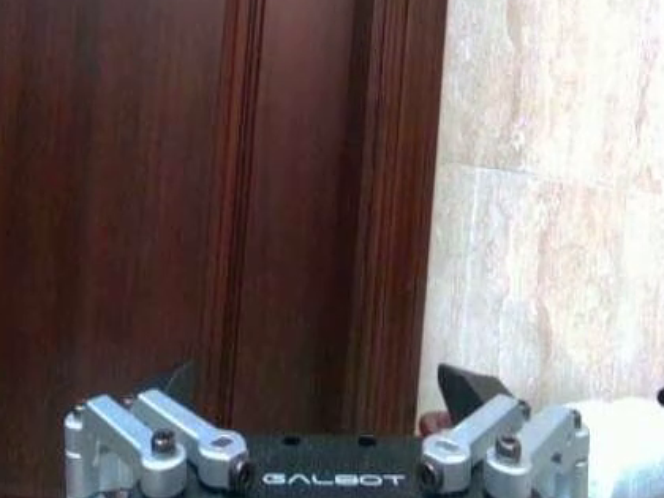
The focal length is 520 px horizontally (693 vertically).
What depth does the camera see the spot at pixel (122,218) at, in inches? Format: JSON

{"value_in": 23.6}

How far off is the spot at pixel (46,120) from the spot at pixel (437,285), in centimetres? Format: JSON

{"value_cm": 47.3}

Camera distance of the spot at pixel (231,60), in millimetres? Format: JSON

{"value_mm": 617}

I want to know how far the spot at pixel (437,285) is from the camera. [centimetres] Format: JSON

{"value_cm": 57.4}

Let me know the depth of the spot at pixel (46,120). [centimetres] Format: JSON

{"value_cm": 57.6}

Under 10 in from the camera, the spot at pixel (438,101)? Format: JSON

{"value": false}

